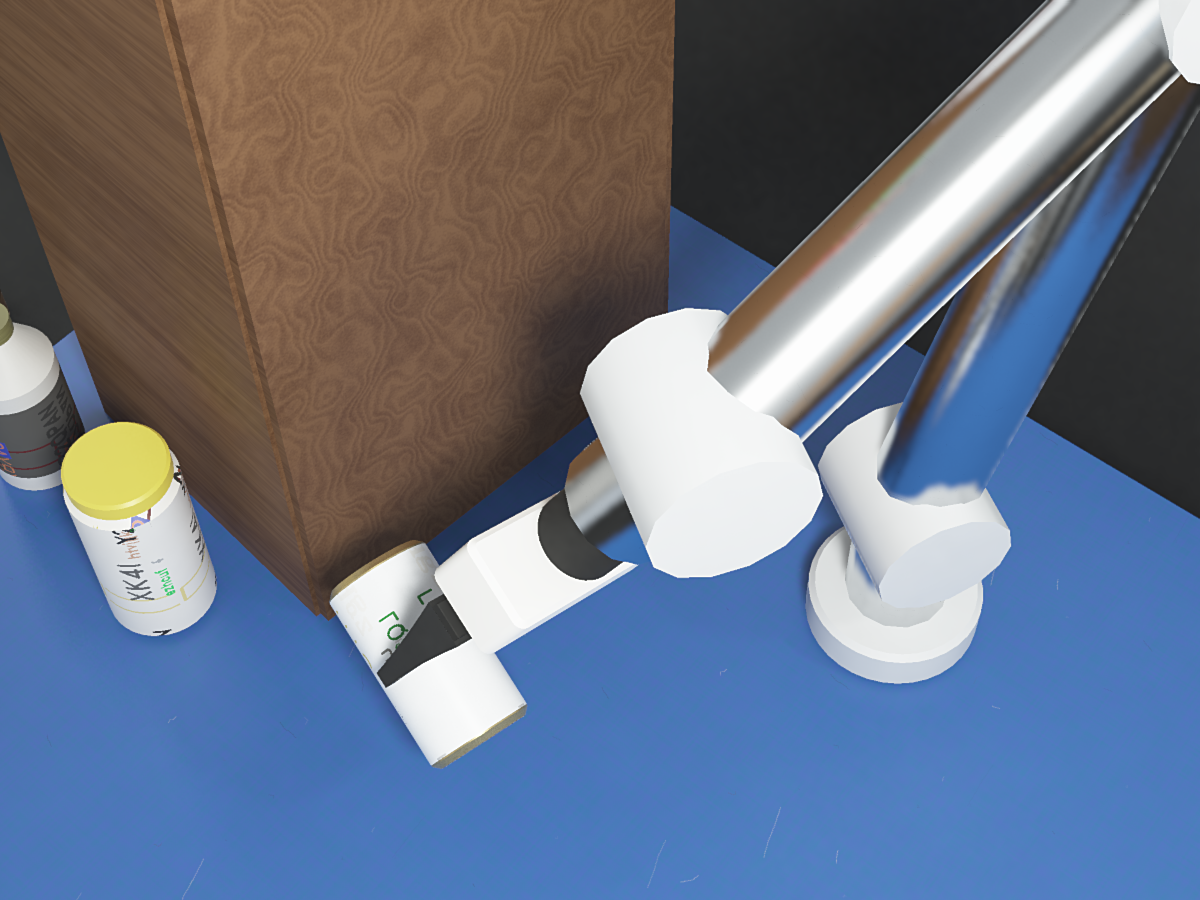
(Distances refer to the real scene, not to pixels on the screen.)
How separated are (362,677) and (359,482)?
0.455 ft

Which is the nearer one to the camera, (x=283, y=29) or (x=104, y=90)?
(x=283, y=29)

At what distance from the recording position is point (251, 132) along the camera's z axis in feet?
3.06

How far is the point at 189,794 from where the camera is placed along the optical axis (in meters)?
1.20

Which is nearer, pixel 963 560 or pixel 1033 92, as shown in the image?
pixel 1033 92

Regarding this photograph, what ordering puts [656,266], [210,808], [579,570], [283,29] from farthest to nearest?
[656,266], [210,808], [579,570], [283,29]

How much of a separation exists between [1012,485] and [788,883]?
342mm

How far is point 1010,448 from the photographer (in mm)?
1351

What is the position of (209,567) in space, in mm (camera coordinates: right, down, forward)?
(-259, 78, 1264)

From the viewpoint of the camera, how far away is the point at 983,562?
115.9cm

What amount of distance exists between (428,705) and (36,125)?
401mm

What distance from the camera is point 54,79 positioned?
1017 mm

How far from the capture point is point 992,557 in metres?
1.16

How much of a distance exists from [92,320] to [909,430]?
0.54 m

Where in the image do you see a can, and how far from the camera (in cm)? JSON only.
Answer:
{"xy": [437, 689], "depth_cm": 108.5}

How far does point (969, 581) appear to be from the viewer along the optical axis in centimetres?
117.2

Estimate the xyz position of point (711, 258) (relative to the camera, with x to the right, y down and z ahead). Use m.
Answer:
(0.086, -0.147, 1.460)

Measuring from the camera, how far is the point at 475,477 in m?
1.30
